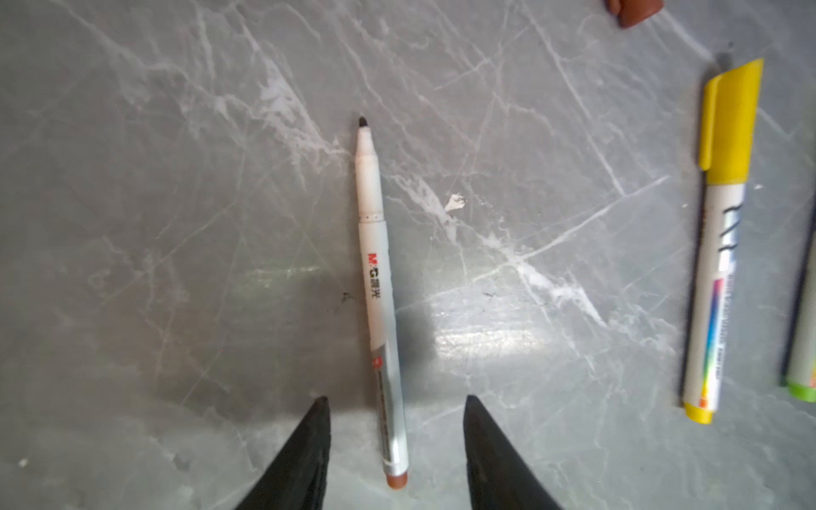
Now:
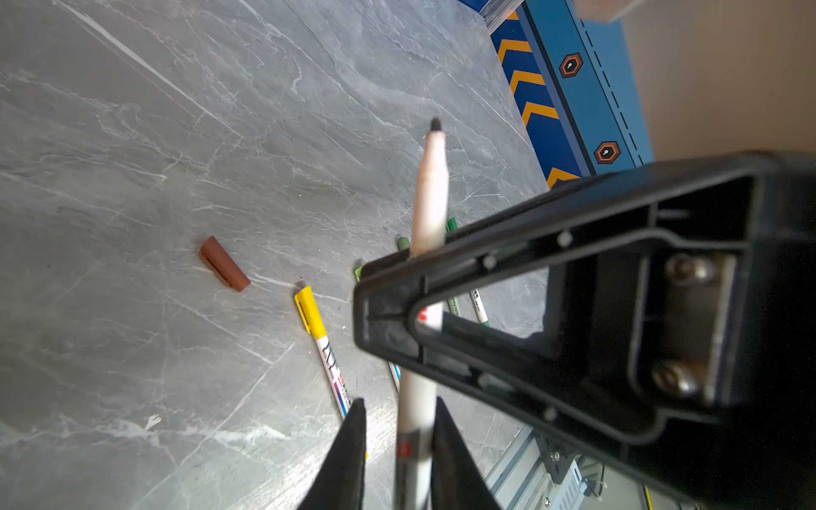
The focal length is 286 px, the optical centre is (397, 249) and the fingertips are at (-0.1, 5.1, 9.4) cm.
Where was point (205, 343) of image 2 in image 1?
[545, 110]
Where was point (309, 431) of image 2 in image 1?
[633, 331]
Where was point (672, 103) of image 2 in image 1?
out of view
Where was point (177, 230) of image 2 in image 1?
out of view
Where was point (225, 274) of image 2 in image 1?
out of view
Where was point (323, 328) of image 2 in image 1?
[745, 167]
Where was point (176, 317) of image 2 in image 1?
[519, 40]
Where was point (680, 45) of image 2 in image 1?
out of view
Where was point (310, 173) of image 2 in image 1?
out of view
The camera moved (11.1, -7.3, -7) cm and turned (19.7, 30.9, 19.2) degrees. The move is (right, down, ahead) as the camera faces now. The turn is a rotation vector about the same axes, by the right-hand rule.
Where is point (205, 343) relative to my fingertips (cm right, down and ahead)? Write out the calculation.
Match in image 1: (545, 110)
Lens distortion: small
Corrected for the turn = (545, 110) rotated by (-19.7, -30.9, -19.2) degrees = (346, 215)
Shift in x = 346 - 205 = 141 px
Pixels from centre = 346 - 397 = -51 px
Depth = (focal length * move right - pixels from centre * move ahead) / shift = (286 * 11.1 - (-51) * (-7)) / 141 = (3174.6 - 357) / 141 = 2817.6 / 141 = 20.0 cm
Right of the camera ≈ -13.4 cm
Down from the camera ≈ 6.1 cm
Offset = (right, down, depth) - fingertips = (-13.4, 6.1, 20.0) - (-0.1, 5.1, 9.4) = (-13.3, 1.0, 10.6) cm
Would the fingertips close on that exact spot? no
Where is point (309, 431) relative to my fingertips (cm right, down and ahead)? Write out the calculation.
Match in image 1: (633, 331)
Lens distortion: small
Corrected for the turn = (633, 331) rotated by (-19.7, -30.9, -19.2) degrees = (479, 363)
Shift in x = 479 - 309 = 170 px
Pixels from centre = 479 - 397 = 82 px
Depth = (focal length * move right - pixels from centre * move ahead) / shift = (286 * 11.1 - 82 * (-7)) / 170 = (3174.6 - (-574)) / 170 = 3748.6 / 170 = 22.1 cm
Right of the camera ≈ -6.8 cm
Down from the camera ≈ 13.1 cm
Offset = (right, down, depth) - fingertips = (-6.8, 13.1, 22.1) - (-0.1, 5.1, 9.4) = (-6.7, 8.0, 12.7) cm
Would the fingertips close on that exact spot? no
